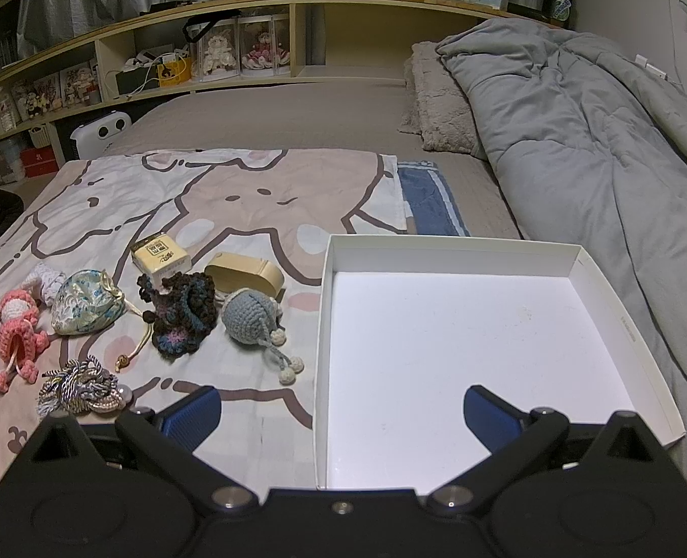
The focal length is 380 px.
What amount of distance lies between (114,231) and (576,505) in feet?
1.949

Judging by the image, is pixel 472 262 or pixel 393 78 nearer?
pixel 472 262

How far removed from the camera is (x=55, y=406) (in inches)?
9.94

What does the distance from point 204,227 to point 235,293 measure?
0.603ft

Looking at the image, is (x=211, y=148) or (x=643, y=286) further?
(x=211, y=148)

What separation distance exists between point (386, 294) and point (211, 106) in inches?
32.49

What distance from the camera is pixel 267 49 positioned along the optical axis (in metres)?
1.036

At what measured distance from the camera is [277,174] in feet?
1.976

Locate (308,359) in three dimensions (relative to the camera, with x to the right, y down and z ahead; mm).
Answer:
(-32, 74, 341)

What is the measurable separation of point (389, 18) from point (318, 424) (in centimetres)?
134.1

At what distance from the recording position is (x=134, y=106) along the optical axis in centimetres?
108.5

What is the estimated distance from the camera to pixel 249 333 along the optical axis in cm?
33.5

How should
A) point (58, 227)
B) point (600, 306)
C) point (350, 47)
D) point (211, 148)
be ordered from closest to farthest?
point (600, 306), point (58, 227), point (211, 148), point (350, 47)

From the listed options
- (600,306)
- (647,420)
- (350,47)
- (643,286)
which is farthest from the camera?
(350,47)

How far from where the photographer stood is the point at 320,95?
0.960m

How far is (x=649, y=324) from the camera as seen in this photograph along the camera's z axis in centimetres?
29.0

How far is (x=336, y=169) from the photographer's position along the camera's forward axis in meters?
0.601

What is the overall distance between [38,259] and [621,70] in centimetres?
112.8

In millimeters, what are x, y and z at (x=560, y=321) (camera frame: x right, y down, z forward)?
(241, 45, 367)

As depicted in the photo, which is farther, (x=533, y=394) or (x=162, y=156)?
(x=162, y=156)

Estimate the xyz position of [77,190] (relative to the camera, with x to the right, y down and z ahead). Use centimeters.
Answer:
(-50.1, -17.2, 56.8)

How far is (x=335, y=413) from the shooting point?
0.293 metres

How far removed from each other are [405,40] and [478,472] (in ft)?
4.672
